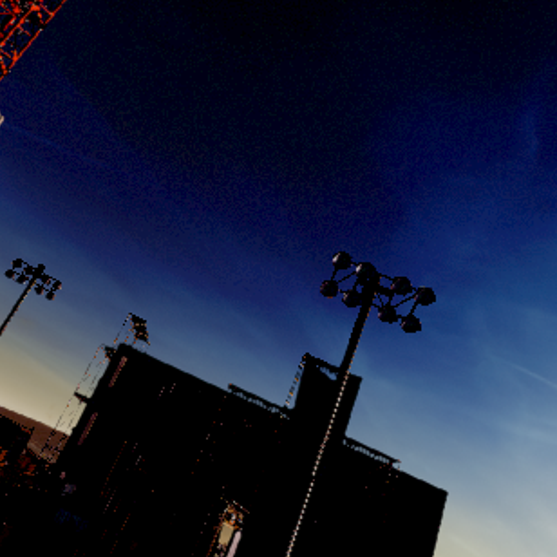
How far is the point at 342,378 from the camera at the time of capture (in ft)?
49.9

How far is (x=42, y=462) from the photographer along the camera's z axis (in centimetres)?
6212

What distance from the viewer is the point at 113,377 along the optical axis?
39480 millimetres

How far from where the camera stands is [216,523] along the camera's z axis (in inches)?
375

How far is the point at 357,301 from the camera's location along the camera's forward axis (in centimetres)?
1577

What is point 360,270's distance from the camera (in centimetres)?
1557
